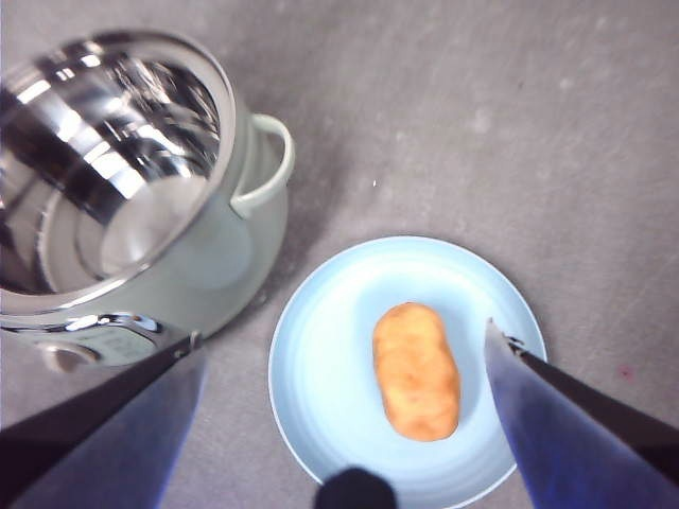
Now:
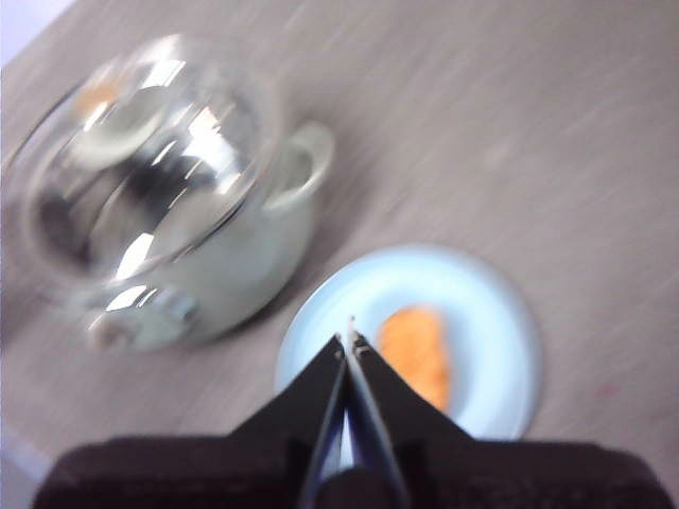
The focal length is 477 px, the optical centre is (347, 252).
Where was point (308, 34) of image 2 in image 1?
out of view
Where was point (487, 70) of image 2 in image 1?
[467, 20]
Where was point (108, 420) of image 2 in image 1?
hidden
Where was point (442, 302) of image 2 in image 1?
[438, 291]
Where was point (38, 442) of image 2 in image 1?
hidden
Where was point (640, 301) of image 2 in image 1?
[652, 274]
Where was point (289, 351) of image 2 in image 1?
[273, 360]
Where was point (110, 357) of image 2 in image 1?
[77, 379]
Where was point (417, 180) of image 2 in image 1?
[399, 153]
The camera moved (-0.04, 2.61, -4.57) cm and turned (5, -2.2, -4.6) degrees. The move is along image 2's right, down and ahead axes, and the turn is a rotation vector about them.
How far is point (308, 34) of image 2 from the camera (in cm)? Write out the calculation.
Same point in image 1: out of view, so can't triangulate
Depth ≈ 66.4 cm
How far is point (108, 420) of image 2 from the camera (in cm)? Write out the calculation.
Same point in image 1: hidden, so can't triangulate
Depth ≈ 42.8 cm
